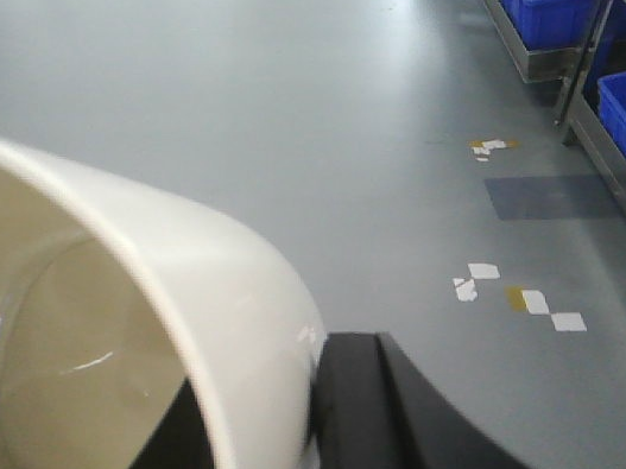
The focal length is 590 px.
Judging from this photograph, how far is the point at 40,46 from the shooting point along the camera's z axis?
2190 millimetres

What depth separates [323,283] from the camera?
141.6 centimetres

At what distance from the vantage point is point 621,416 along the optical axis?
3.902 ft

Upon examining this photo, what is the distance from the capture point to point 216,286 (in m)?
0.096

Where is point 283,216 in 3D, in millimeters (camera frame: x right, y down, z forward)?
(-79, -48, 1564)

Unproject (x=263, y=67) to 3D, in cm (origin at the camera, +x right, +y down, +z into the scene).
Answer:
(-17.6, -59.5, 205.5)

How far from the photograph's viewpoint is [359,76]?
199.9 centimetres

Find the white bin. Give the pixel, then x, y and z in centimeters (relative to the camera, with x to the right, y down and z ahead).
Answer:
(93, 342), at (-6.6, 3.3, 17.6)

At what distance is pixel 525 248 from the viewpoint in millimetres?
1477

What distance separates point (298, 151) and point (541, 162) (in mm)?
692

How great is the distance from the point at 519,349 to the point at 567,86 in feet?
2.730

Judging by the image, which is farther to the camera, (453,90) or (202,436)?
(453,90)

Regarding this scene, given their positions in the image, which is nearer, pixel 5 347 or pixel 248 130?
pixel 5 347

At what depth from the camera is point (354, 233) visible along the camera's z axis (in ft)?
4.982

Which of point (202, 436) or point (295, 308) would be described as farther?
point (295, 308)

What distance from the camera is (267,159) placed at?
1.720 meters

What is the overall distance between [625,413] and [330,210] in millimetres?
800

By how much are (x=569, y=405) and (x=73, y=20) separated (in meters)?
2.208
